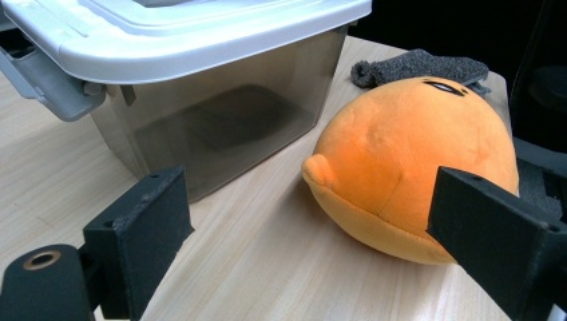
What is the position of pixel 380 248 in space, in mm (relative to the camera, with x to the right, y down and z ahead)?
(61, 55, 184)

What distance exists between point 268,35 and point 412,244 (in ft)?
0.475

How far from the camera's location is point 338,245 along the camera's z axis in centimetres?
21.7

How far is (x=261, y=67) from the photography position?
0.650 feet

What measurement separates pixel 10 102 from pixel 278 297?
0.363 metres

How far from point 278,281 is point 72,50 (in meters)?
0.172

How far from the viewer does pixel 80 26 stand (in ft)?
0.476

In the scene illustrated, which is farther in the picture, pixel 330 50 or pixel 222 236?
pixel 330 50

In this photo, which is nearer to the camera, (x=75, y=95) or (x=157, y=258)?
(x=157, y=258)

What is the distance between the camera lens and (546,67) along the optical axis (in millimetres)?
361

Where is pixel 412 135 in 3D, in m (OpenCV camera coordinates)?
(0.073, -0.014, 0.165)

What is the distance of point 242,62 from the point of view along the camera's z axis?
182 mm

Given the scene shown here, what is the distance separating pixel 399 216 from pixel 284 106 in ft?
0.429

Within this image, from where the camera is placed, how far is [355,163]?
0.565 feet

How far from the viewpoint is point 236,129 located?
214 mm

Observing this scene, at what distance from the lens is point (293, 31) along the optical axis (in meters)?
0.182

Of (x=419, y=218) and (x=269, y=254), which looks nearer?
(x=419, y=218)
